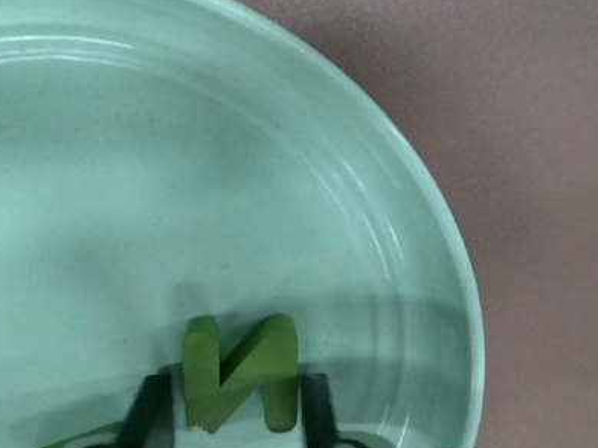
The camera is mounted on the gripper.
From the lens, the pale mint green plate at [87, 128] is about 13.4 cm away.
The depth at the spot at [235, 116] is 13.3 cm.
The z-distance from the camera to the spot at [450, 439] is 14.8 cm.
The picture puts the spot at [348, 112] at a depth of 12.4 cm.
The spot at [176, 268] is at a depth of 14.7 cm.
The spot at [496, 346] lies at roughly 16.7 cm from the camera.
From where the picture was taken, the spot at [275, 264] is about 14.7 cm away.
